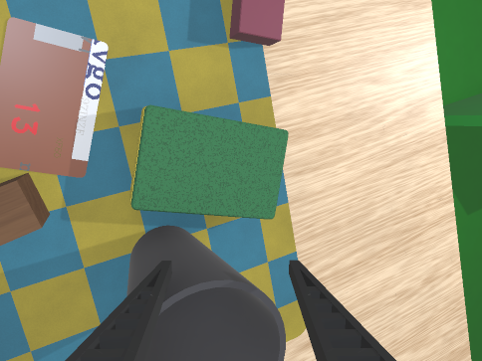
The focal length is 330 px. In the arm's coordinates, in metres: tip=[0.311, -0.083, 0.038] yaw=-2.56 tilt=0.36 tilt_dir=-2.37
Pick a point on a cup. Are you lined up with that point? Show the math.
Cup: pixel (203, 338)
Spot straight below the gripper: (180, 208)
Gap right in the image ≈ -0.001 m
Gap up in the image ≈ -0.059 m
Image right, in the arm's axes = (cos(yaw), sin(yaw)) = (cos(-2.56), sin(-2.56)) = (-0.836, -0.549)
Image up, in the arm's axes = (-sin(yaw), cos(yaw)) = (0.549, -0.836)
Move = gap right * image right + gap up * image up = -0.001 * (-0.836, -0.549) + (-0.059) * (0.549, -0.836) = (-0.032, 0.050) m
Target = tip + move = (0.311, -0.083) + (-0.032, 0.050) = (0.279, -0.033) m
Length of the move = sqrt((-0.032)^2 + 0.050^2) = 0.059 m
Lined up (within 0.02 m)? 0.059 >= 0.02, so no
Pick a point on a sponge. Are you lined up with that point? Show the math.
Sponge: pixel (206, 165)
Spot straight below the gripper: (180, 208)
Gap right in the image ≈ 0.013 m
Gap up in the image ≈ 0.034 m
Image right, in the arm's axes = (cos(yaw), sin(yaw)) = (cos(-2.56), sin(-2.56)) = (-0.836, -0.549)
Image up, in the arm's axes = (-sin(yaw), cos(yaw)) = (0.549, -0.836)
Move = gap right * image right + gap up * image up = 0.013 * (-0.836, -0.549) + 0.034 * (0.549, -0.836) = (0.008, -0.036) m
Target = tip + move = (0.311, -0.083) + (0.008, -0.036) = (0.319, -0.119) m
Length of the move = sqrt(0.008^2 + (-0.036)^2) = 0.037 m
Lined up (within 0.02 m)? 0.037 >= 0.02, so no
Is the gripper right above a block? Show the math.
Block: pixel (4, 212)
Spot straight below the gripper: (180, 208)
Gap right in the image ≈ -0.098 m
Gap up in the image ≈ 0.014 m
Image right, in the arm's axes = (cos(yaw), sin(yaw)) = (cos(-2.56), sin(-2.56)) = (-0.836, -0.549)
Image up, in the arm's axes = (-sin(yaw), cos(yaw)) = (0.549, -0.836)
Move = gap right * image right + gap up * image up = -0.098 * (-0.836, -0.549) + 0.014 * (0.549, -0.836) = (0.090, 0.042) m
Target = tip + move = (0.311, -0.083) + (0.090, 0.042) = (0.401, -0.041) m
Length of the move = sqrt(0.090^2 + 0.042^2) = 0.099 m
Lined up (within 0.02 m)? 0.099 >= 0.02, so no
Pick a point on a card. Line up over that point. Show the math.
Card: pixel (45, 99)
Spot straight below the gripper: (180, 208)
Gap right in the image ≈ -0.080 m
Gap up in the image ≈ 0.074 m
Image right, in the arm's axes = (cos(yaw), sin(yaw)) = (cos(-2.56), sin(-2.56)) = (-0.836, -0.549)
Image up, in the arm's axes = (-sin(yaw), cos(yaw)) = (0.549, -0.836)
Move = gap right * image right + gap up * image up = -0.080 * (-0.836, -0.549) + 0.074 * (0.549, -0.836) = (0.108, -0.018) m
Target = tip + move = (0.311, -0.083) + (0.108, -0.018) = (0.419, -0.101) m
Length of the move = sqrt(0.108^2 + (-0.018)^2) = 0.109 m
Already lined up (within 0.02 m)? 0.109 >= 0.02, so no
